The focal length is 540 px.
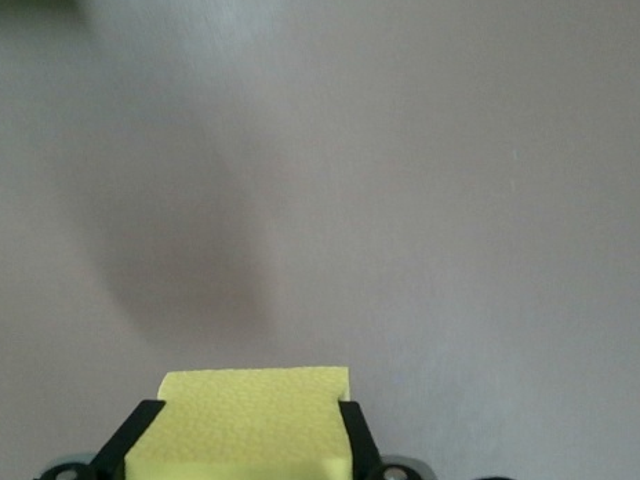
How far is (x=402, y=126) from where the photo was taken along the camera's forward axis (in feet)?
0.871

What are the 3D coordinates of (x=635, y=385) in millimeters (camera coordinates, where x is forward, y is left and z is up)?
(292, -166, -77)

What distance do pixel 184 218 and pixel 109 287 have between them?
5.3 cm

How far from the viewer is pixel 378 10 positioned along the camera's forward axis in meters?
0.258

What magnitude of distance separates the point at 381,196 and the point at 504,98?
0.076 m

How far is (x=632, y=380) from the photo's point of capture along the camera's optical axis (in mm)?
292

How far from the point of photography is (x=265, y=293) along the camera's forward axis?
0.272 meters

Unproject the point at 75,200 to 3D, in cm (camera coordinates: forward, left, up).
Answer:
(25.9, 12.3, 2.0)

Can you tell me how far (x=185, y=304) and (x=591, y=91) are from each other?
0.227m

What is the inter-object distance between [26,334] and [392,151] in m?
0.209

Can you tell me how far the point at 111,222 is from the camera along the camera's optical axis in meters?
0.262

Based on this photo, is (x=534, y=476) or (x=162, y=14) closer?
(x=162, y=14)

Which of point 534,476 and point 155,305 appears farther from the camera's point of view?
point 534,476

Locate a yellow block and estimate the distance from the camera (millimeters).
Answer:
[243,425], 135 millimeters

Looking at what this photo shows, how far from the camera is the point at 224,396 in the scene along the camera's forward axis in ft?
0.488

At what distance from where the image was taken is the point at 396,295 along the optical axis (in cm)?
27.7

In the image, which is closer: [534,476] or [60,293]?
[60,293]

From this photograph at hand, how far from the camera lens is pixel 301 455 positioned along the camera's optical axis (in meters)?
0.124
